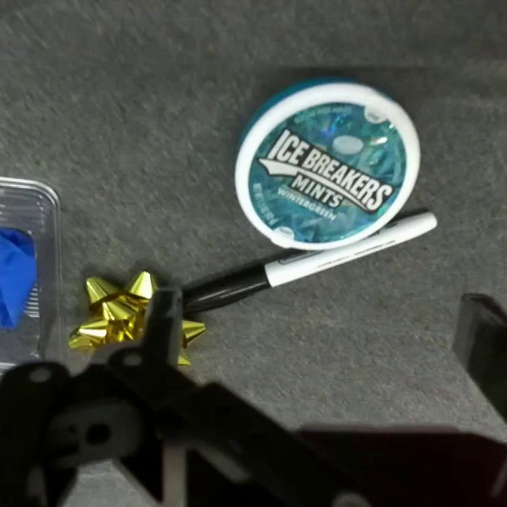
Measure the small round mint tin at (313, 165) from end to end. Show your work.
Actual span: about 7.7 cm
Endpoints: (236, 165), (418, 165)
Span in the image = 418 - 236 = 182 px
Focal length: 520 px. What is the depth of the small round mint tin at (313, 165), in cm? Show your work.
Distance from the camera = focal length * actual span / span in the image = 520 * 7.7 / 182 = 22.0 cm
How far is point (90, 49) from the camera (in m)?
0.20
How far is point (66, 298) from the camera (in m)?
0.28
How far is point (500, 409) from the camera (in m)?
0.14
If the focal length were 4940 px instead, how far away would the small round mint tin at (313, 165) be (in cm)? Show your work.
Distance from the camera = focal length * actual span / span in the image = 4940 * 7.7 / 182 = 209.0 cm
